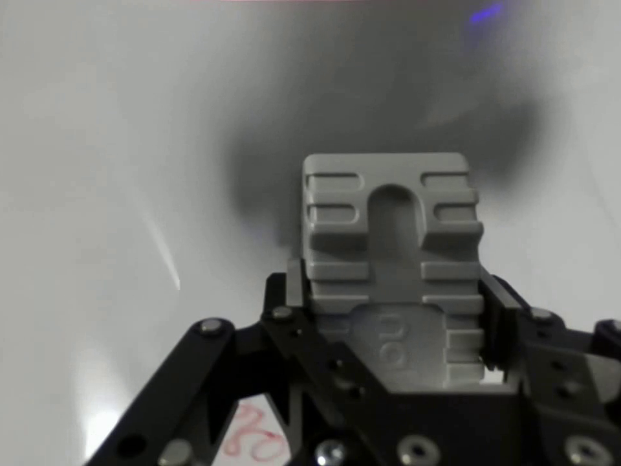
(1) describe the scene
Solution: A grey ridged piece sits between the black jaws of a gripper, above a glossy white or light grey surface. There's a soft dark shadow on the surface, along with a red squiggle near the bottom and a short blue-purple mark near the top right.
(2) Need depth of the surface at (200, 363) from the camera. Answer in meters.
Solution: About 0.106 metres from the camera.
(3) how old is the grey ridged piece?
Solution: Can't tell its age from a photo.
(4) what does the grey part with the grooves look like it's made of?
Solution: It looks like molded plastic or rubber.
